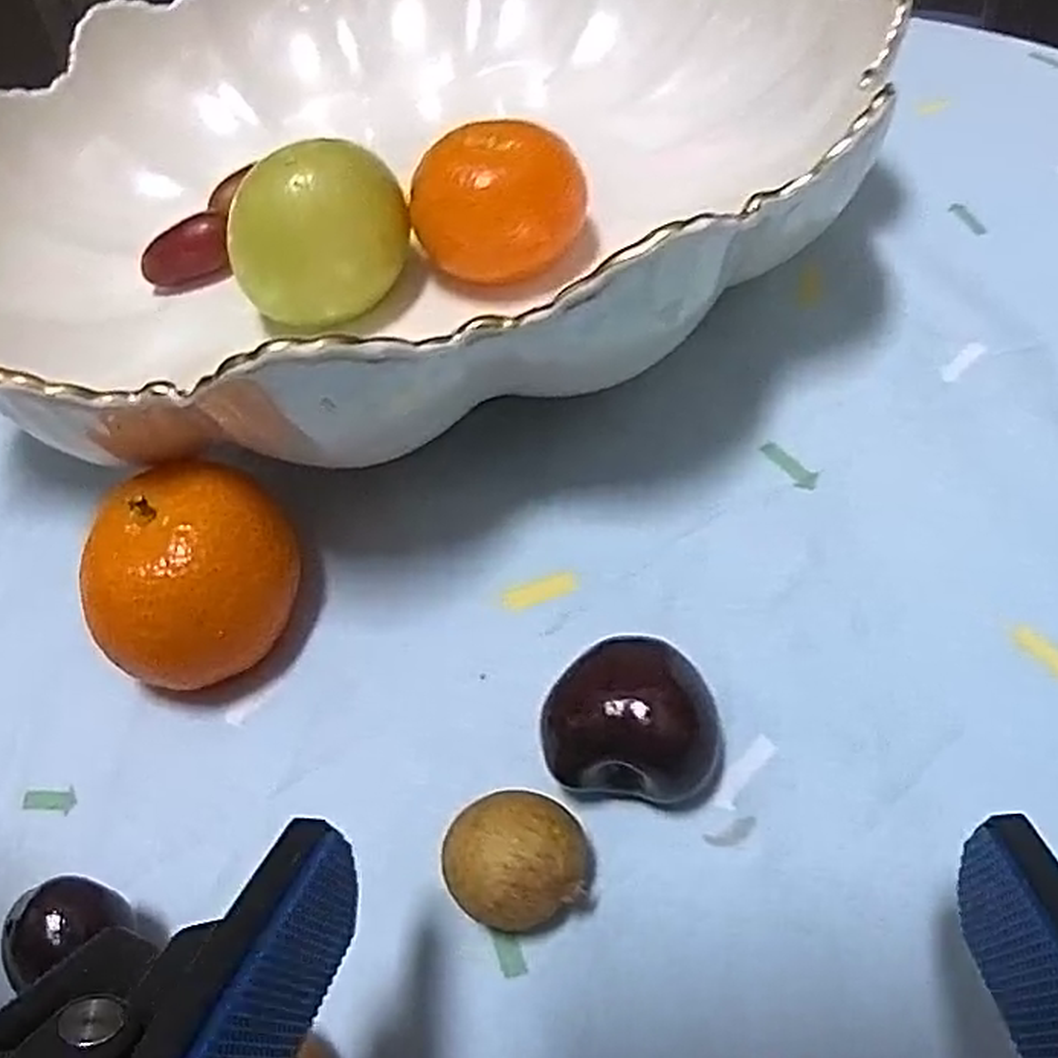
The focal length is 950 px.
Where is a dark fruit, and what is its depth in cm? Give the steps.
Position in the image: (629, 724)
Endpoints: (541, 720), (716, 720)
Apparent size = 716 − 541 = 175 px
Actual size ≈ 2.9 cm
Depth = focal length × actual size / apparent size = 950 × 2.9 / 175 = 15.7 cm
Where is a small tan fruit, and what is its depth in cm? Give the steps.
Position in the image: (510, 855)
Endpoints: (475, 802), (556, 917)
Apparent size = √((556 − 475)² + (917 − 802)²) = 141 px
Actual size ≈ 2.2 cm
Depth = focal length × actual size / apparent size = 950 × 2.2 / 141 = 14.8 cm
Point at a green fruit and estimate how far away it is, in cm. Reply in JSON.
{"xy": [316, 222], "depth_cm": 20.4}
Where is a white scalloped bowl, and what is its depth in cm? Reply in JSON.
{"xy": [706, 63], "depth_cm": 27.0}
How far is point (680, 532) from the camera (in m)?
0.192
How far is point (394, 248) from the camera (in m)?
0.218
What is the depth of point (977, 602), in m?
0.176
